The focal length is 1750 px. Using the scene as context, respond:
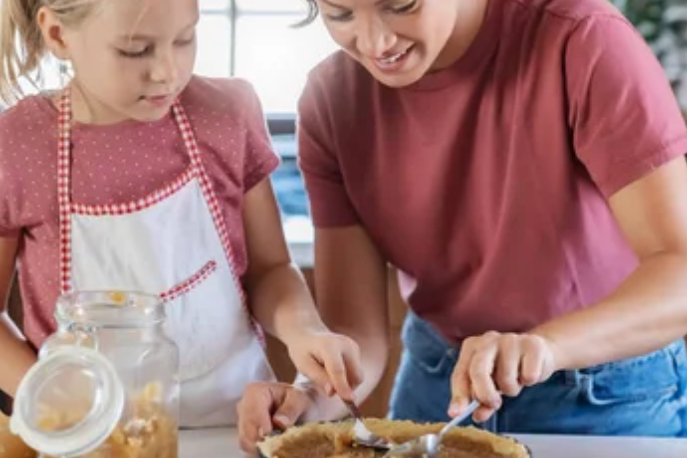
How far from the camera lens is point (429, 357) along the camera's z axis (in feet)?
6.74

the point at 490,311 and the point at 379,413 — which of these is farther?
the point at 379,413

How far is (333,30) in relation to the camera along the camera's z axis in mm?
1746

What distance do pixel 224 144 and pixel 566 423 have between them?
1.63 feet

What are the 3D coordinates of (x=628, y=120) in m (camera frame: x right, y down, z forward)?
(0.29, -0.11, 1.78)

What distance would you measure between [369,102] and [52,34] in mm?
366

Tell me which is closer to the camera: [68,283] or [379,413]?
[68,283]

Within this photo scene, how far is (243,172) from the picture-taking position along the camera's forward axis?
1944 mm

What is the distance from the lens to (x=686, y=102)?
3.39m

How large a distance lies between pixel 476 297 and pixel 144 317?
555mm

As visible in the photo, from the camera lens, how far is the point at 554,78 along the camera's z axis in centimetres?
185

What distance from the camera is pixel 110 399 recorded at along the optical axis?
1.42 metres

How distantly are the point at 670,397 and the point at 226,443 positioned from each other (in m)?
0.57

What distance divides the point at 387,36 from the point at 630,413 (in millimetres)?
556

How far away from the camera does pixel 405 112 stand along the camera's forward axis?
1.95m

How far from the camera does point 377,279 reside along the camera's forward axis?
6.59 feet

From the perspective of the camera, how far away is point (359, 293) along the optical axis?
1.99m

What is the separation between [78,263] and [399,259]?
38 centimetres

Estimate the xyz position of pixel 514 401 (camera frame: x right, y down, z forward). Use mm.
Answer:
(194, 195, 1986)

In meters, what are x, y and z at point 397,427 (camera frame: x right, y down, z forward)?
(0.05, 0.19, 1.66)
